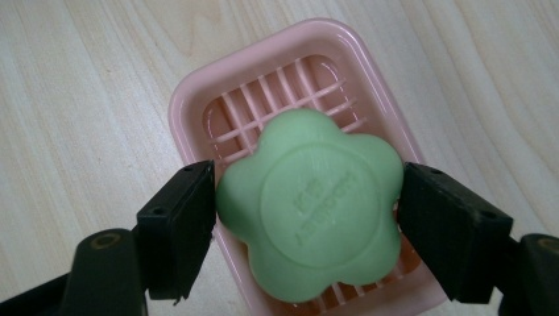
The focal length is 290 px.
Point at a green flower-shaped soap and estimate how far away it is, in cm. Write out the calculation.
Pixel: (307, 194)
Edge pixels: (248, 245), (398, 156)
Apparent size = sqrt((398 - 248)^2 + (245 - 156)^2) = 174 px
Real size ≈ 5.5 cm
Depth = focal length * real size / apparent size = 290 * 5.5 / 174 = 9.2 cm
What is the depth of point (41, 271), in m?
0.15
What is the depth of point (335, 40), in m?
0.11
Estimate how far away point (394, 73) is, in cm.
14.4
